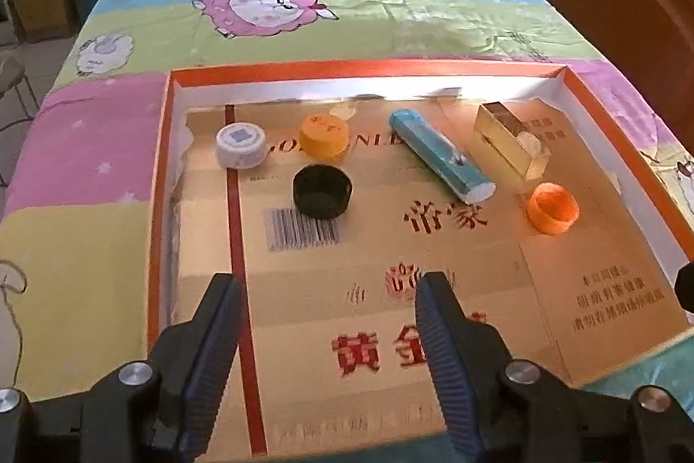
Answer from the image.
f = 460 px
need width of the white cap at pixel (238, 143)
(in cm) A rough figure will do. 3 cm
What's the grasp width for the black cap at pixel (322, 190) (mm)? 30 mm
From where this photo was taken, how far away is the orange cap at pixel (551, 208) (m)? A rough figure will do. 0.24 m
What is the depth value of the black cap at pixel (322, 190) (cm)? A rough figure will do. 24 cm
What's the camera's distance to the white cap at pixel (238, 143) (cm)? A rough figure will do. 26 cm
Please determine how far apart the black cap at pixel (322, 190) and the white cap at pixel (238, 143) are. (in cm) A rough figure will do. 6 cm
